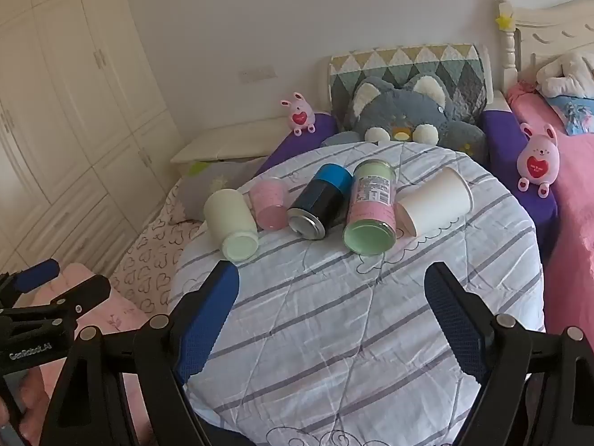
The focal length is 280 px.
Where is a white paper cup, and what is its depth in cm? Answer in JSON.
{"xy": [435, 207], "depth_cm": 33.4}
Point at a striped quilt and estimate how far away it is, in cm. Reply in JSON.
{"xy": [335, 333], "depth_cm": 27.9}
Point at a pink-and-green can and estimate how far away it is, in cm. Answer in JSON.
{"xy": [370, 207], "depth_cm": 34.0}
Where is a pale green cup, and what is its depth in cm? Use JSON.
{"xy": [230, 222], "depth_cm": 39.0}
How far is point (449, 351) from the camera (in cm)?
22.5
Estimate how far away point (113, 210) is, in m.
1.47
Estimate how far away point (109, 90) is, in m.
1.36
